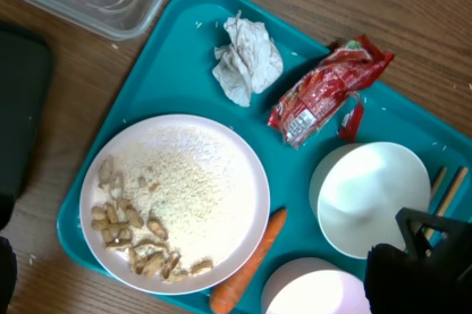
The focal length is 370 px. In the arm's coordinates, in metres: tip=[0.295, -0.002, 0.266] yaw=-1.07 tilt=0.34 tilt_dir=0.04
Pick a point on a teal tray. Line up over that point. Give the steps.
Teal tray: at (171, 85)
Going straight down, the gripper lands at: (149, 121)
Offset right in the picture ≈ 0.024 m
Offset up in the picture ≈ 0.033 m
Picture right, in the arm's axes = (cos(yaw), sin(yaw)) = (cos(-1.07), sin(-1.07)) = (0.480, -0.877)
Picture up, in the arm's axes = (-sin(yaw), cos(yaw)) = (0.877, 0.480)
Move = offset right · picture right + offset up · picture up = 0.024 · (0.480, -0.877) + 0.033 · (0.877, 0.480) = (0.040, -0.005) m
New position = tip + move = (0.295, -0.002) + (0.040, -0.005) = (0.335, -0.007) m
Distance to move = √(0.040² + (-0.005)²) = 0.040 m
Lined up before the move (within 0.02 m)? 0.040 ≥ 0.02, so no
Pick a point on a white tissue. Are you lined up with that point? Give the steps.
White tissue: at (250, 68)
Going straight down, the gripper lands at: (149, 121)
Offset right in the picture ≈ 0.089 m
Offset up in the picture ≈ 0.050 m
Picture right, in the arm's axes = (cos(yaw), sin(yaw)) = (cos(-1.07), sin(-1.07)) = (0.480, -0.877)
Picture up, in the arm's axes = (-sin(yaw), cos(yaw)) = (0.877, 0.480)
Move = offset right · picture right + offset up · picture up = 0.089 · (0.480, -0.877) + 0.050 · (0.877, 0.480) = (0.087, -0.054) m
New position = tip + move = (0.295, -0.002) + (0.087, -0.054) = (0.382, -0.056) m
Distance to move = √(0.087² + (-0.054)²) = 0.102 m
Lined up (within 0.02 m)? 0.102 ≥ 0.02, so no
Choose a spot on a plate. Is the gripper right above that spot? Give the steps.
Plate: at (199, 132)
Going straight down, the gripper lands at: (149, 121)
Offset right in the picture ≈ 0.049 m
Offset up in the picture ≈ -0.012 m
Picture right, in the arm's axes = (cos(yaw), sin(yaw)) = (cos(-1.07), sin(-1.07)) = (0.480, -0.877)
Picture up, in the arm's axes = (-sin(yaw), cos(yaw)) = (0.877, 0.480)
Move = offset right · picture right + offset up · picture up = 0.049 · (0.480, -0.877) + (-0.012) · (0.877, 0.480) = (0.013, -0.049) m
New position = tip + move = (0.295, -0.002) + (0.013, -0.049) = (0.308, -0.051) m
Distance to move = √(0.013² + (-0.049)²) = 0.051 m
Lined up (within 0.02 m)? 0.051 ≥ 0.02, so no
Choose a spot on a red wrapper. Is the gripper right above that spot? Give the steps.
Red wrapper: at (345, 74)
Going straight down, the gripper lands at: (149, 121)
Offset right in the picture ≈ 0.188 m
Offset up in the picture ≈ 0.045 m
Picture right, in the arm's axes = (cos(yaw), sin(yaw)) = (cos(-1.07), sin(-1.07)) = (0.480, -0.877)
Picture up, in the arm's axes = (-sin(yaw), cos(yaw)) = (0.877, 0.480)
Move = offset right · picture right + offset up · picture up = 0.188 · (0.480, -0.877) + 0.045 · (0.877, 0.480) = (0.130, -0.143) m
New position = tip + move = (0.295, -0.002) + (0.130, -0.143) = (0.425, -0.145) m
Distance to move = √(0.130² + (-0.143)²) = 0.193 m
Lined up (within 0.02 m)? 0.193 ≥ 0.02, so no
